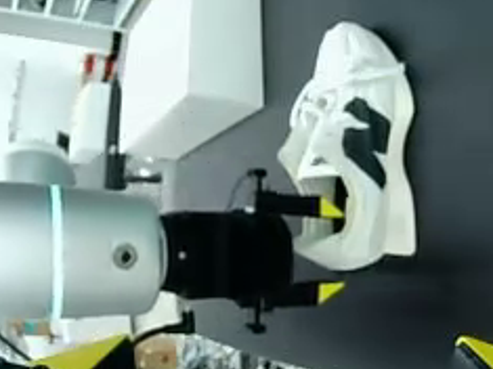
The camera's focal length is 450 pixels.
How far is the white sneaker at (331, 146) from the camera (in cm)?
49.8
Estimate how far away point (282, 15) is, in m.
0.70
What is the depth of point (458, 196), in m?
0.42
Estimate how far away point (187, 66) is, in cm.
64.2
